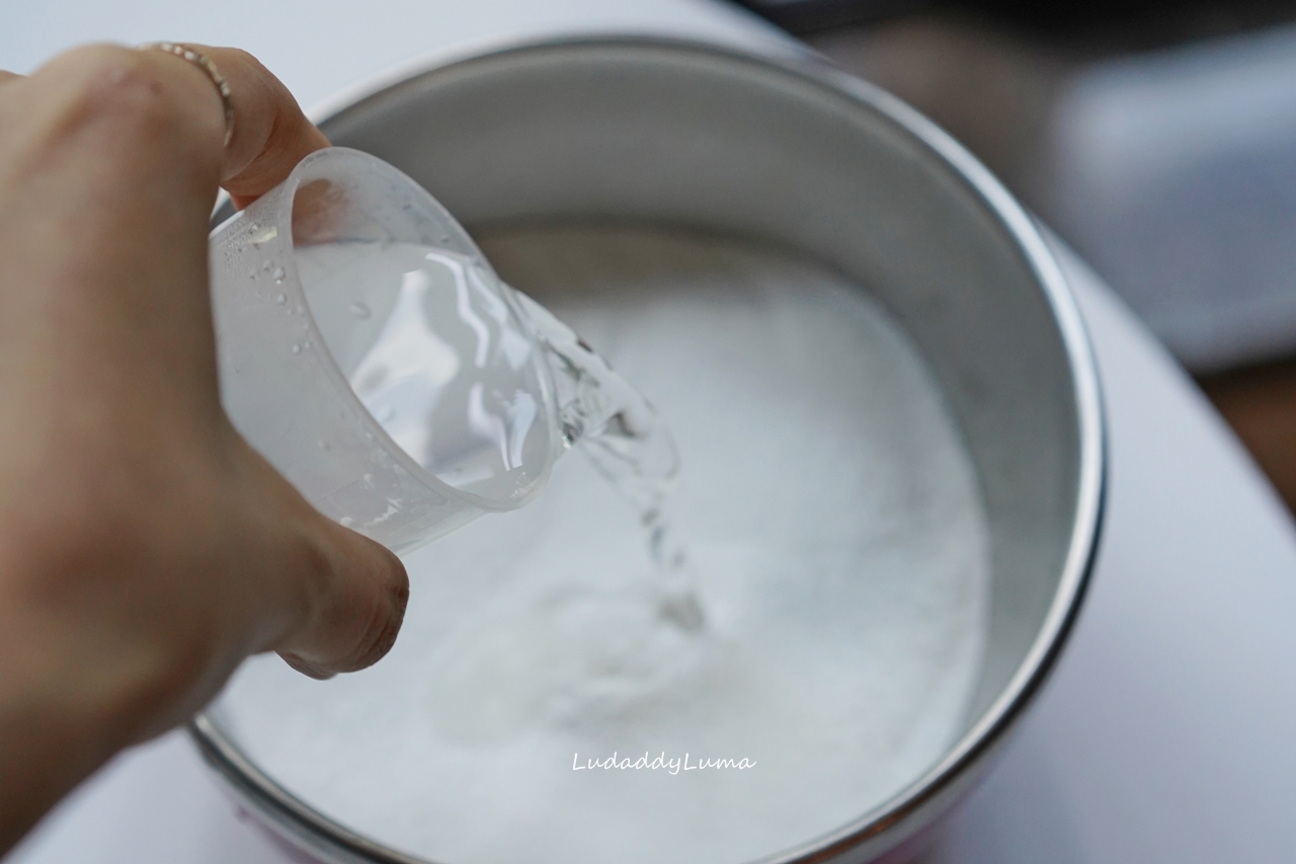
Quick one: depth of the gold ring? Reply in plain English. About 9.4 in from the camera.
Order the point at (449, 379) and the point at (329, 455) by distance to the camera: which is closest? Reply in plain English. The point at (329, 455).
Range to the cup rim near (331, 360)? Reply in plain English. It's 9.5 in away.
Tell me how far it is between the point at (26, 258) and the point at (248, 596). Reply in plain English. I get 1.9 in.
How far is the gold ring near (205, 68) away from the cup rim near (331, 360)? Reply in plain English. About 1.7 in, straight-line.
Camera-to-point at (26, 258) range? Reply in plain English. Somewhere near 8.0 in.
How far back from the lens is the point at (248, 596)? Reply in plain English. 8.3 in from the camera.
